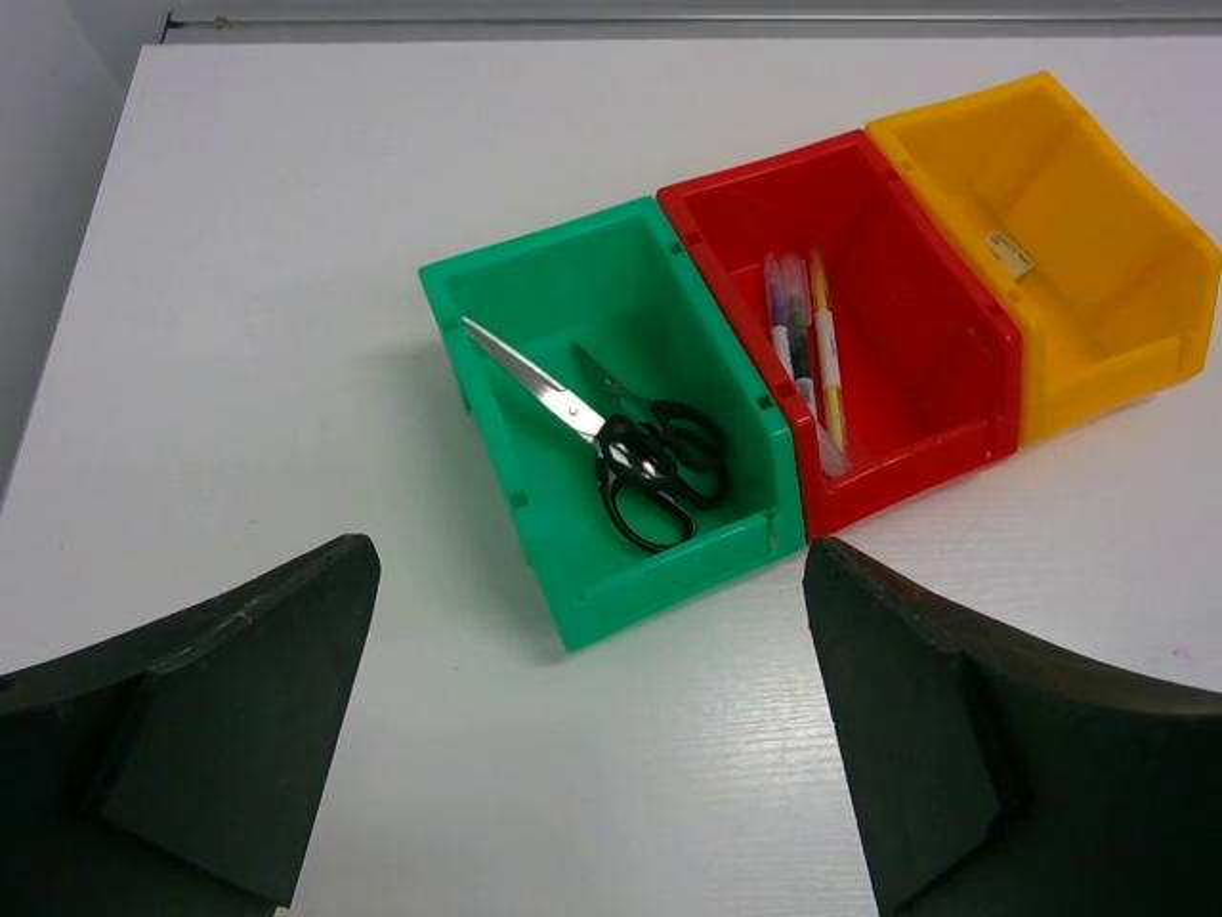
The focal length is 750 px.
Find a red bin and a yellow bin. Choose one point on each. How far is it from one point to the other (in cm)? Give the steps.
Red bin: at (917, 325), depth ≈ 37.0 cm
Yellow bin: at (1070, 211), depth ≈ 39.7 cm
Gap in the image plane ≈ 11.6 cm
Depth gap = 39.7 − 37.0 = 2.7 cm
Total distance = √(gap in the image plane² + depth gap²) = √(11.6² + 2.7²) = 11.9 cm
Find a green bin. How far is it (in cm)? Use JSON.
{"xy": [659, 581], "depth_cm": 31.2}
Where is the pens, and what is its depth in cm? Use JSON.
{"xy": [802, 354], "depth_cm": 39.0}
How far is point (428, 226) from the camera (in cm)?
43.4
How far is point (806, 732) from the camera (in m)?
0.33
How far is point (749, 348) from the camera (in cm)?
31.4
